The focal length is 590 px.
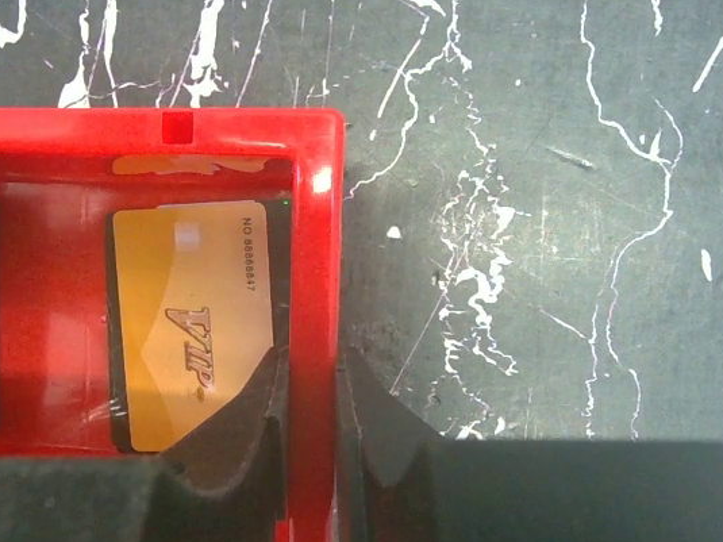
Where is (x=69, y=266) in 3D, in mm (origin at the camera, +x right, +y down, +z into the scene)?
(-104, -1, 201)

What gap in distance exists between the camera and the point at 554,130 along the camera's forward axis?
0.649 ft

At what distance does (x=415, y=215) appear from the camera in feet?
0.660

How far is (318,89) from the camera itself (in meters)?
0.200

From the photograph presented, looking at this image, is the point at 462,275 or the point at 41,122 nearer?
the point at 41,122

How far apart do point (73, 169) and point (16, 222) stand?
38 millimetres

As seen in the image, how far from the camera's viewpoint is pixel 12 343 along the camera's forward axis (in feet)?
0.671

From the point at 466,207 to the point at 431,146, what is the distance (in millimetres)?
24

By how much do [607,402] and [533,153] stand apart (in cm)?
8.7

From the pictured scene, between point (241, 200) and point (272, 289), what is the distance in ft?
0.103

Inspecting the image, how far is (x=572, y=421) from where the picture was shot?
203mm

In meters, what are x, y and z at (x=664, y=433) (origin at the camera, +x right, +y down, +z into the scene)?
(0.102, 0.055, 0.202)

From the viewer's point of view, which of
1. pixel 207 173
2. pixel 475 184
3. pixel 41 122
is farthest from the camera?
pixel 475 184

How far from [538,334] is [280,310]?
3.45 inches

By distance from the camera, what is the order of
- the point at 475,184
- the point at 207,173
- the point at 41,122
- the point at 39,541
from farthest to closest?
the point at 475,184 > the point at 207,173 > the point at 41,122 > the point at 39,541

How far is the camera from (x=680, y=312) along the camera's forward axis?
7.86 inches

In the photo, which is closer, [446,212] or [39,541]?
[39,541]

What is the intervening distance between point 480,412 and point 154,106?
15.6 centimetres

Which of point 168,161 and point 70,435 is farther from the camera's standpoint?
point 70,435

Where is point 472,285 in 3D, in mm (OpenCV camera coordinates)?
(37, 5, 202)

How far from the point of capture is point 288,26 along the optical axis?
199mm

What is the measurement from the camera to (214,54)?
200mm

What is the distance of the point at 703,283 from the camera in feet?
0.653
